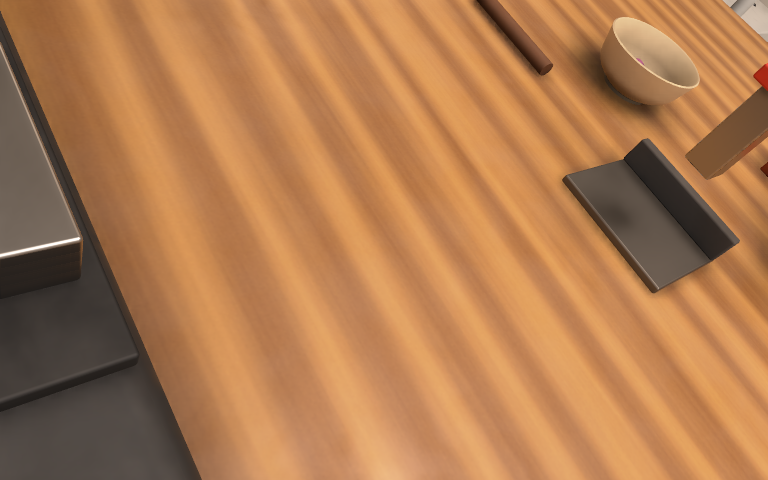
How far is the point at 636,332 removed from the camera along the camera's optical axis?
0.449 meters

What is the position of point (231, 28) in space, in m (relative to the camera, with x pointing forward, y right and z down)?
(0.467, -0.116, -0.162)

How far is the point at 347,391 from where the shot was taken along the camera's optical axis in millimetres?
328

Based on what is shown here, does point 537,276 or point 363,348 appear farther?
point 537,276

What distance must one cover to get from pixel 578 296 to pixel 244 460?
27.0 centimetres

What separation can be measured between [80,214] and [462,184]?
0.279 meters

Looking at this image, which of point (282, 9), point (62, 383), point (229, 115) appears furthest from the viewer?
point (282, 9)

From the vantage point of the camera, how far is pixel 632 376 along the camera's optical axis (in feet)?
1.381

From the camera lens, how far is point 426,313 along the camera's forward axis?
38.1 cm

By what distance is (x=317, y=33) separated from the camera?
508 mm

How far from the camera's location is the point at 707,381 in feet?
1.473

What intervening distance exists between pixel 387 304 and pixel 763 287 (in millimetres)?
387

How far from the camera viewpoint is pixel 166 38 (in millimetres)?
432

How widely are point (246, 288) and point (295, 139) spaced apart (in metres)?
0.129

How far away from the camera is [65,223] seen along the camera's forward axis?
0.232 metres

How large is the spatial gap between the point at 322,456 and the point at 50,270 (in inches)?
5.98

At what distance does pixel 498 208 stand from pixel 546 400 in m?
0.154

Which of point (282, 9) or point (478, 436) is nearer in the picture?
point (478, 436)

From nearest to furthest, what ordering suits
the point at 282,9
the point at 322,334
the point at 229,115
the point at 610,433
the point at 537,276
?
the point at 322,334 → the point at 610,433 → the point at 229,115 → the point at 537,276 → the point at 282,9

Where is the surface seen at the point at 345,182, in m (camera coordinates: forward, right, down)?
(0.419, -0.026, -0.039)

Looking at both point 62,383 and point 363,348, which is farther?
point 363,348

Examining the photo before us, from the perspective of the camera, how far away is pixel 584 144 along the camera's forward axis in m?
0.575

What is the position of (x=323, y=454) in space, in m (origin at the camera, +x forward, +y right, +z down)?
(0.303, -0.030, 0.106)
